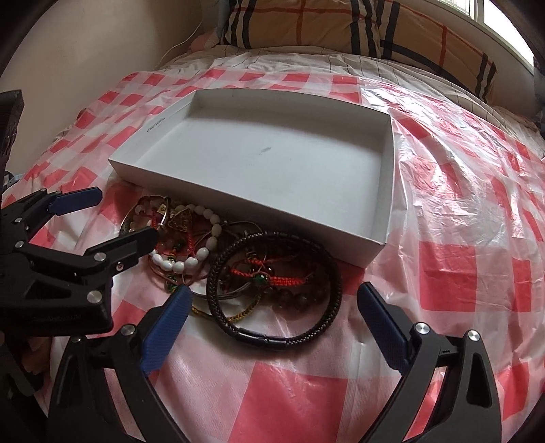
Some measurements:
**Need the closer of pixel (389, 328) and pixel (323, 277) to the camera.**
pixel (389, 328)

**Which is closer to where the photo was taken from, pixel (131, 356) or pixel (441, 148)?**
pixel (131, 356)

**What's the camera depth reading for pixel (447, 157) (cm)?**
roughly 17.3cm

